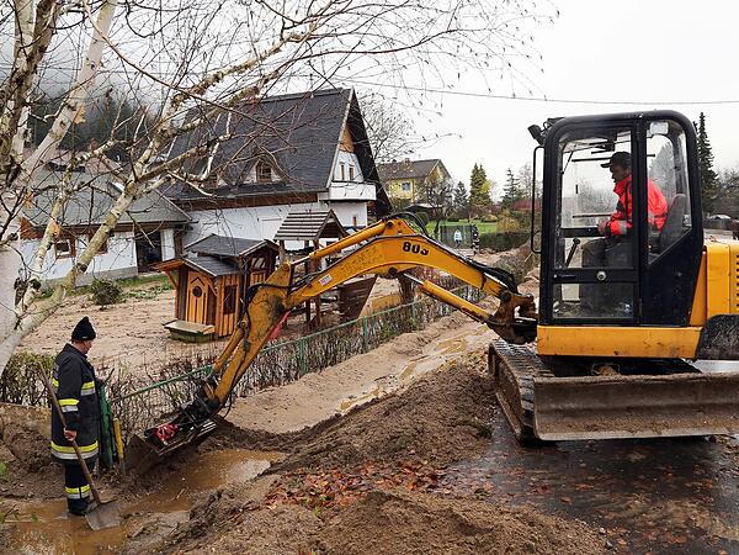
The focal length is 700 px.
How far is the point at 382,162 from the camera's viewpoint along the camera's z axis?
105 ft

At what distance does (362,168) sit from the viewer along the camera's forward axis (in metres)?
34.1

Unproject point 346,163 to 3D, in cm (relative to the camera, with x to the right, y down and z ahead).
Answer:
(-106, -530, 3239)

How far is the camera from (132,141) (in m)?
5.34

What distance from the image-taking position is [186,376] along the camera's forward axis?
26.9ft

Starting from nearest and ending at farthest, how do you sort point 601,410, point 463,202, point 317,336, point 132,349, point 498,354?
point 601,410, point 498,354, point 317,336, point 132,349, point 463,202

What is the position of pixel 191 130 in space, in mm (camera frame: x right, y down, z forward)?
(-1427, -1180, 5561)

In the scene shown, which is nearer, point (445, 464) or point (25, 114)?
point (25, 114)

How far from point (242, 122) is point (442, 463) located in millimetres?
3599

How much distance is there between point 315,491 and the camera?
5786 mm

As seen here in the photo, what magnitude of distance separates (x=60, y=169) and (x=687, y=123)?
5427mm

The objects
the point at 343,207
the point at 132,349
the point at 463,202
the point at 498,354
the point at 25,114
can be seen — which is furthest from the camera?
the point at 463,202

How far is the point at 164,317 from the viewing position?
19.5 m

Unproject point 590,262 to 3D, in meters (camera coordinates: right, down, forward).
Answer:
(1.95, -0.14, 6.18)

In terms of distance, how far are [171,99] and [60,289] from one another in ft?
5.57

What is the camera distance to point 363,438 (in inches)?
269

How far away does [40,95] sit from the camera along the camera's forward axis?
490 centimetres

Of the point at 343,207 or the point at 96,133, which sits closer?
the point at 96,133

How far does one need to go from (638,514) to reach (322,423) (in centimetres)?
412

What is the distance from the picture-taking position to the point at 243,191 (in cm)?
2826

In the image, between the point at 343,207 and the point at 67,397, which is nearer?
the point at 67,397

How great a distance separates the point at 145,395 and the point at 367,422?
2.62 metres

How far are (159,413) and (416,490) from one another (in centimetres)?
373
